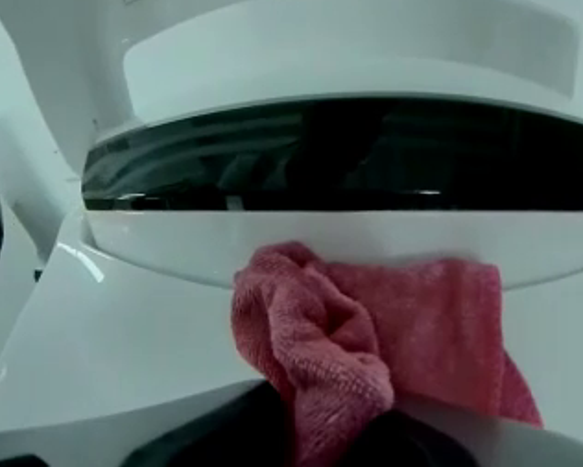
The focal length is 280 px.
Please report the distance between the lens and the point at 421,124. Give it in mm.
I'd say 101 millimetres.

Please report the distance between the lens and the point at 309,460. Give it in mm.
I'd say 70 millimetres.

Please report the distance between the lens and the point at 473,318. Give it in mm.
I'd say 95 millimetres.

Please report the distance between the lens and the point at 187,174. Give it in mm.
I'd say 123 millimetres.

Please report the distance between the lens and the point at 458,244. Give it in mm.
I'd say 99 millimetres.

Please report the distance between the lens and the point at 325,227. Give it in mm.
I'd say 108 millimetres.

